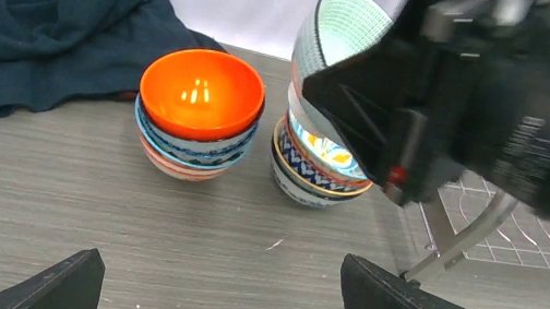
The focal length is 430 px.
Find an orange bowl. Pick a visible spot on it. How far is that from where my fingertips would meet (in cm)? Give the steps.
Where the fingertips would meet: pixel (220, 261), depth ≈ 14.9 cm
Orange bowl: pixel (203, 95), depth ≈ 41.6 cm
Ahead = object depth - fingertip depth = 41.6 - 14.9 = 26.7 cm
Right of the fingertips ≈ -2.1 cm
Down from the fingertips ≈ -13.1 cm
Distance = √(ahead² + right² + down²) = √(26.7² + (-2.1)² + (-13.1)²) = 29.8 cm
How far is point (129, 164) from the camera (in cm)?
46.6
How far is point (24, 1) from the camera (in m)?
0.509
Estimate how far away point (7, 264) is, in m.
0.372
